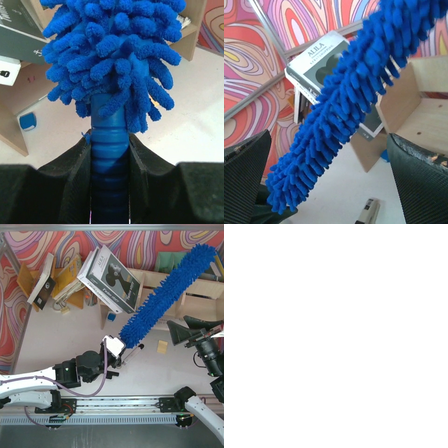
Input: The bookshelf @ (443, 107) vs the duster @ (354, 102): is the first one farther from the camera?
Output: Yep
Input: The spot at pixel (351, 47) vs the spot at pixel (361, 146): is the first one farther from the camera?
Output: Nope
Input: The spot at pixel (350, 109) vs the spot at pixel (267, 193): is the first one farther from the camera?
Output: Nope
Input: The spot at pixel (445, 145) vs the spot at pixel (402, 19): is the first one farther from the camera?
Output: Yep
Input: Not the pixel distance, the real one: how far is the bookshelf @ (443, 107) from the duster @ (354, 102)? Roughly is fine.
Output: Straight line: 322 mm.
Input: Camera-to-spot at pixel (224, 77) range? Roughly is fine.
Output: 806 mm, roughly.
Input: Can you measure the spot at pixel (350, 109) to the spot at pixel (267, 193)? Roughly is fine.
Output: Best guess: 219 mm.
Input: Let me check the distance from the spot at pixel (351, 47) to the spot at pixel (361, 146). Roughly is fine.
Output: Somewhere around 499 mm.
